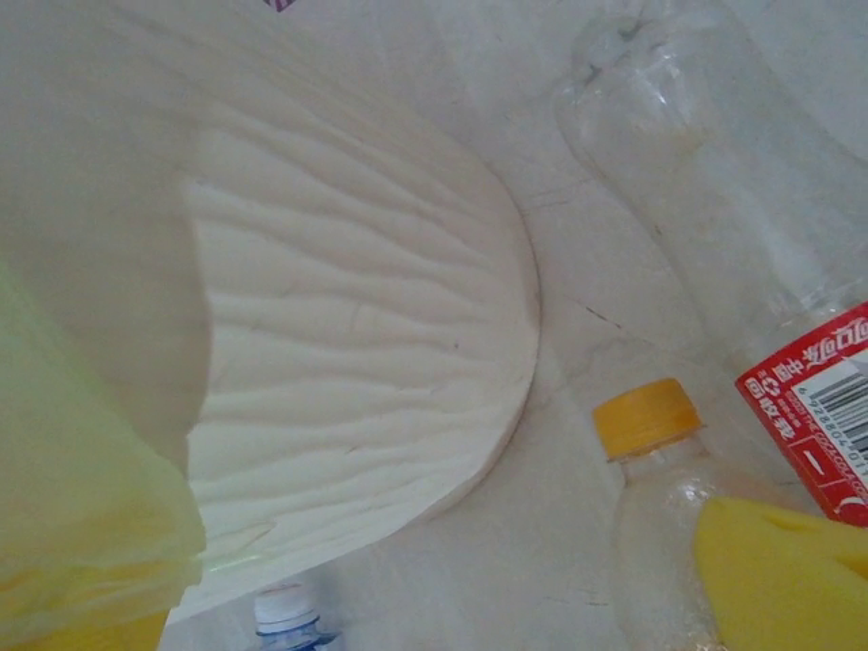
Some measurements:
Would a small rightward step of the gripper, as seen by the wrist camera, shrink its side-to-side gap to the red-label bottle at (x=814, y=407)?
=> yes
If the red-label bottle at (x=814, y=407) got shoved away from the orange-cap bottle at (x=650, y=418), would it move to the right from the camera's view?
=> yes
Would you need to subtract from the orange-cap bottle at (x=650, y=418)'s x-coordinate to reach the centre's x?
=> yes
